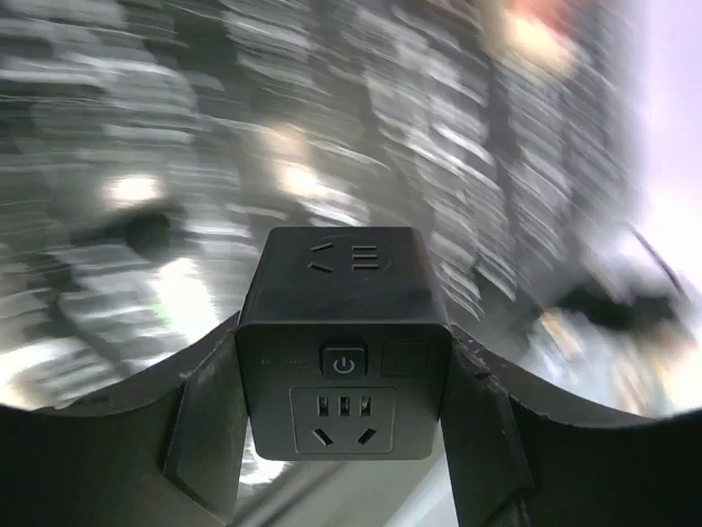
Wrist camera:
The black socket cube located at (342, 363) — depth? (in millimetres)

Depth: 116 mm.

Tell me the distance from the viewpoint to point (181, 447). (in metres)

That's 0.071 m.

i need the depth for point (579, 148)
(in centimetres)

About 54.3 cm.

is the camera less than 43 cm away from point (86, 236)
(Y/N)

Y

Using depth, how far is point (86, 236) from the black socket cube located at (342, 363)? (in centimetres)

Roughly 19.5 cm in a straight line.

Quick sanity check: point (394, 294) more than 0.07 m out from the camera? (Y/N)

Y

